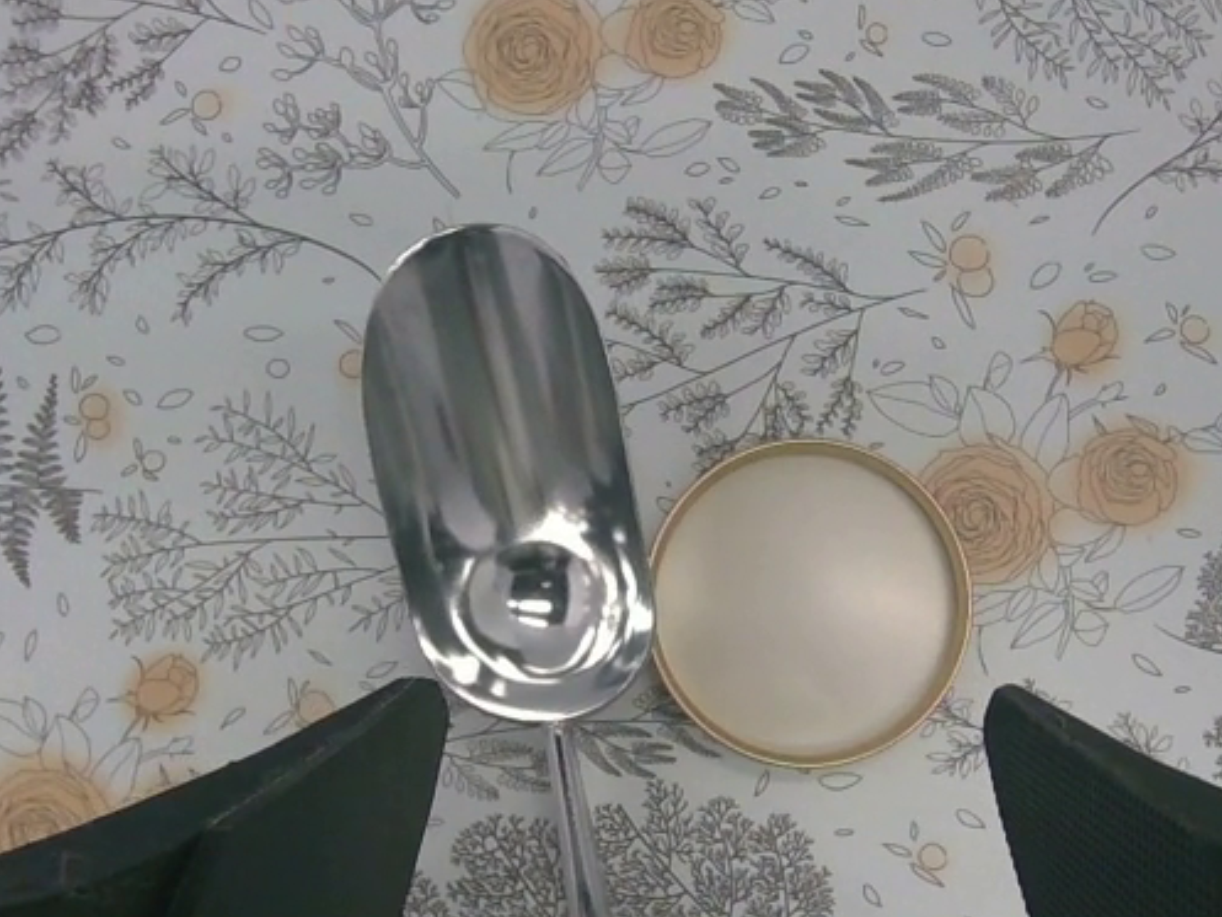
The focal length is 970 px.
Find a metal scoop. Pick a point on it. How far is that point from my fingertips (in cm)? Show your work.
Where the fingertips would meet: pixel (707, 706), depth ≈ 14.9 cm
Metal scoop: pixel (492, 414), depth ≈ 21.3 cm
Ahead = object depth - fingertip depth = 21.3 - 14.9 = 6.4 cm
Right of the fingertips ≈ -4.8 cm
Down from the fingertips ≈ -5.7 cm
Straight-line distance = sqrt(ahead^2 + right^2 + down^2) = sqrt(6.4^2 + (-4.8)^2 + (-5.7)^2) = 9.8 cm
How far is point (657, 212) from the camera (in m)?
0.269
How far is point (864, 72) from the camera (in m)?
0.267
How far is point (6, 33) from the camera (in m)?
0.283
